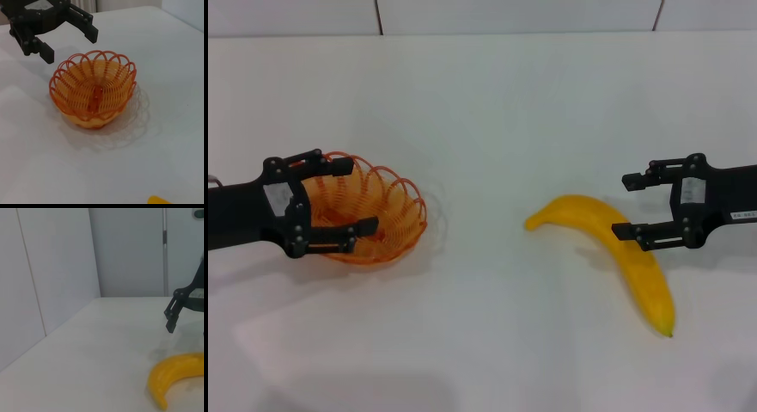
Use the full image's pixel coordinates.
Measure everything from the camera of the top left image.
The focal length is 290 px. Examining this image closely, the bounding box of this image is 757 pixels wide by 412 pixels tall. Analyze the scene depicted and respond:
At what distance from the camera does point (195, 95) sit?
46.3cm

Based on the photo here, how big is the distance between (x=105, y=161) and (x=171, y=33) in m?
0.437

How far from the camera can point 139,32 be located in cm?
70.2

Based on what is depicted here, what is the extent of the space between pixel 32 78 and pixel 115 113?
205mm

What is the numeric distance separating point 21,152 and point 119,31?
1.432 feet

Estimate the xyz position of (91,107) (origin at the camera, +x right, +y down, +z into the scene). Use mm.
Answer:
(-15, 7, 430)

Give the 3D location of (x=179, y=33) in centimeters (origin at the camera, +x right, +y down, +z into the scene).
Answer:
(18.2, -16.1, 68.5)

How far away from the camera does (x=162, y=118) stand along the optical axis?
0.418 m

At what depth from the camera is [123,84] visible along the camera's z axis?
449mm

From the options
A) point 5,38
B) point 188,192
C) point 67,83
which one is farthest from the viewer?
point 5,38

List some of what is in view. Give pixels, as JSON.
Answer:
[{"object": "basket", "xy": [93, 91]}]

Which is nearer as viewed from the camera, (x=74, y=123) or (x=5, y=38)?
(x=74, y=123)

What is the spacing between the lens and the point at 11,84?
517 mm

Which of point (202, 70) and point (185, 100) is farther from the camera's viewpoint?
point (202, 70)

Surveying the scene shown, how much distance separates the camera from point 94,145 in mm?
378

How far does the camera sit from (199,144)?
37.0 cm

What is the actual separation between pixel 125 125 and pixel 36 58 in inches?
10.99

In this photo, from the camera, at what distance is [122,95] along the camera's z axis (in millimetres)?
440
